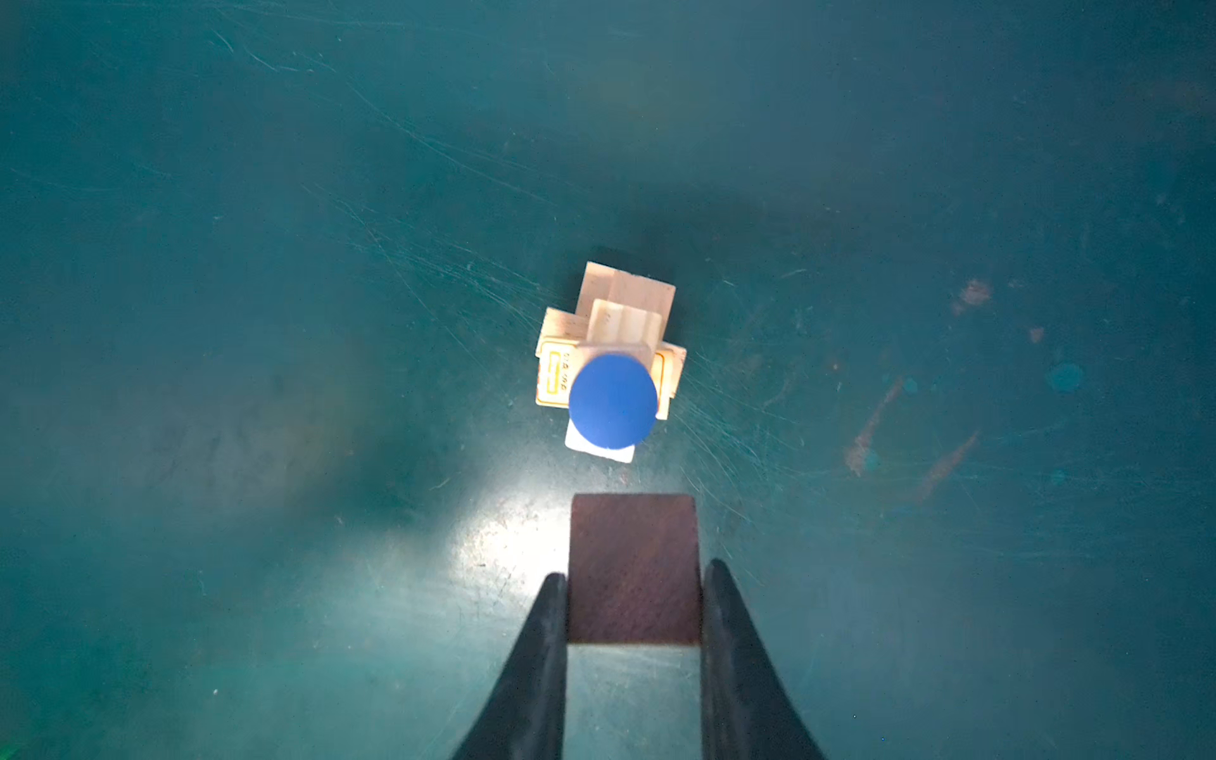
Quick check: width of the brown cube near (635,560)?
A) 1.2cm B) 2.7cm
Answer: B) 2.7cm
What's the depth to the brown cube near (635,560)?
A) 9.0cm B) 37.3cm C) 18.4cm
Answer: A) 9.0cm
